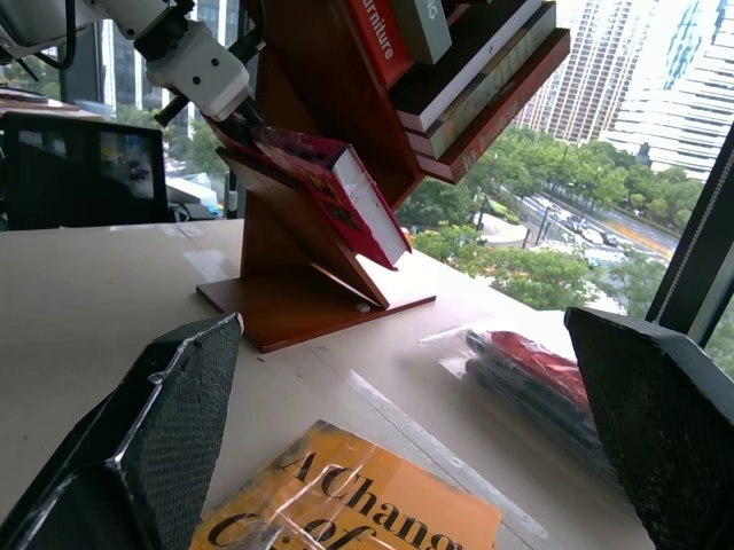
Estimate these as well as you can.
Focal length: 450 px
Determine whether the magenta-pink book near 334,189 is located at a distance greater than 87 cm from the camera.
no
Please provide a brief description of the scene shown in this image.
A pair of dark gripper jaws faces a pale table holding a book, a plastic bag of items and a tilted brown bookshelf with several books, while a white robotic arm reaches in beside a window overlooking trees, a road and tall buildings.
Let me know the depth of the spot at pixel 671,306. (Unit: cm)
65.9 cm
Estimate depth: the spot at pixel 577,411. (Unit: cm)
37.3 cm
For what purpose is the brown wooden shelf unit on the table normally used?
It is normally used to hold and display books.
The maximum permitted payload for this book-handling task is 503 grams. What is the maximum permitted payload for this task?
503 grams
